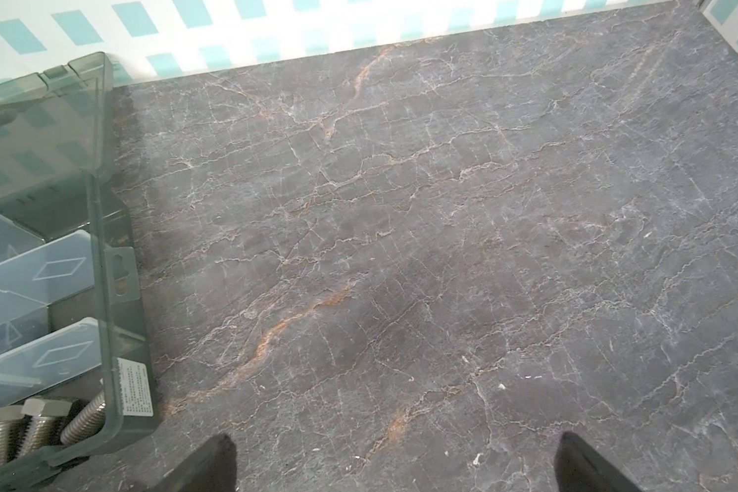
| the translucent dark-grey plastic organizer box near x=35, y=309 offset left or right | left by 270 mm |
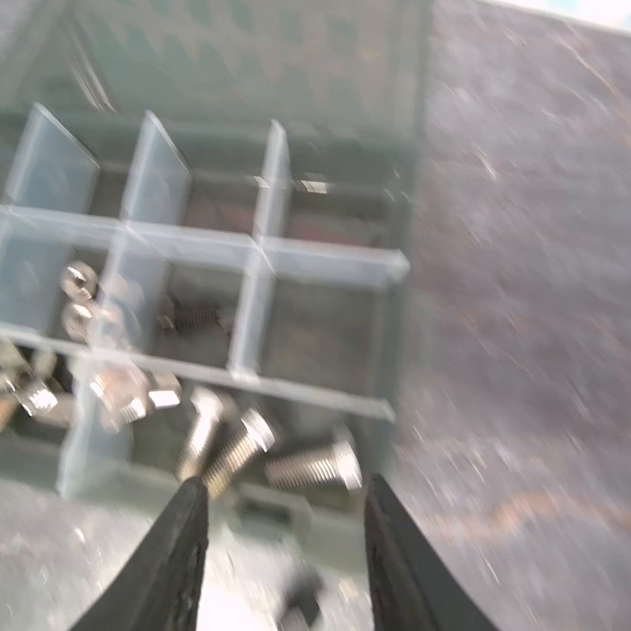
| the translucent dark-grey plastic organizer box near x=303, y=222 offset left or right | right by 14 mm |
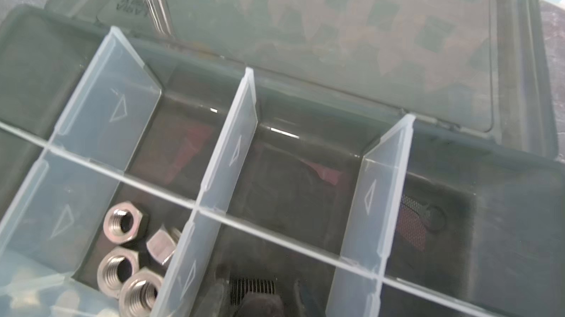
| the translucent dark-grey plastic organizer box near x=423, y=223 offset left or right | right by 98 mm |
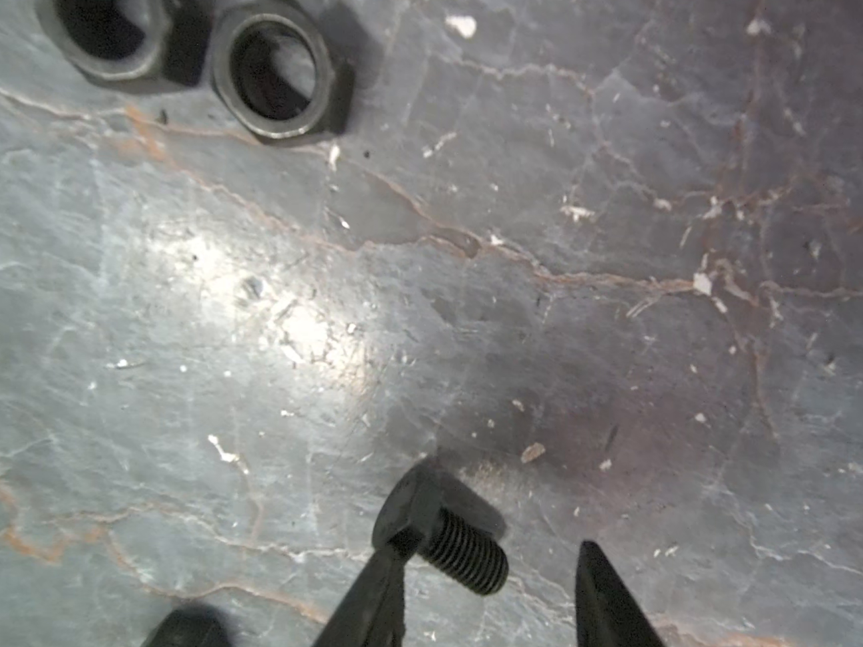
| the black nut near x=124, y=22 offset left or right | left by 66 mm |
